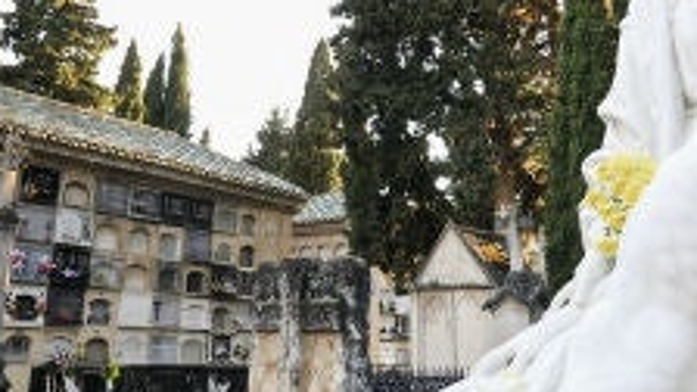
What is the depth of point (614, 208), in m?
3.057
